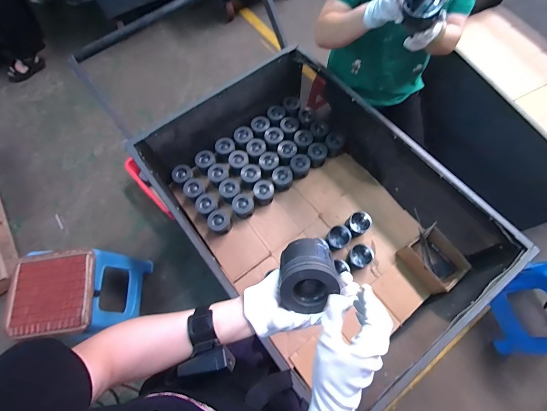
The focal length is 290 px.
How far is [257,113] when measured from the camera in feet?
4.286

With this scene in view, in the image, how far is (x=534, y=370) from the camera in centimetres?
124.3

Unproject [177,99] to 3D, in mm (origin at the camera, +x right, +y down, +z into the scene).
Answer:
(-644, -707, 1919)

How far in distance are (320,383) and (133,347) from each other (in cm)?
24.4

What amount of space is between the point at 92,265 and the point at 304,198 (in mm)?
841

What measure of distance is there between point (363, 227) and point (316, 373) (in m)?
0.822

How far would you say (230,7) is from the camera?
2138 mm

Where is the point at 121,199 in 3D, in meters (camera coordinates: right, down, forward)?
(-0.863, -0.033, 1.637)

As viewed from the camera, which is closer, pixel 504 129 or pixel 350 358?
pixel 350 358

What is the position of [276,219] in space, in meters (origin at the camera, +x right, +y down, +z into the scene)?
(0.014, 0.059, 1.213)

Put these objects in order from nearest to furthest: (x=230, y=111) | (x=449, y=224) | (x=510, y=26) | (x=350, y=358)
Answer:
(x=350, y=358)
(x=449, y=224)
(x=230, y=111)
(x=510, y=26)

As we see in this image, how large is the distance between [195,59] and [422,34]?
5.842 feet

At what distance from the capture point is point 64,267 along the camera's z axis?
1014 mm

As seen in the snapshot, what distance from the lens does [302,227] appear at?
119.5 centimetres

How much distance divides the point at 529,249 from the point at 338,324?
2.655 ft

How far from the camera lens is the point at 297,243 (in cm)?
44.1

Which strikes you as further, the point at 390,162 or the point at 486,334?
the point at 486,334

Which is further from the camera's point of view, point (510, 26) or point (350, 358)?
point (510, 26)

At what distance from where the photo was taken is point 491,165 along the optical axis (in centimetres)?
123.0

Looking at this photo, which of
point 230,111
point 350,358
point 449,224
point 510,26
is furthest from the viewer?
point 510,26

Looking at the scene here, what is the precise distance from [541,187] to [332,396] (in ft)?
4.059

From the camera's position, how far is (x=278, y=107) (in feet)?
4.380

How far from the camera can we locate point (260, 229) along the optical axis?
3.949 ft
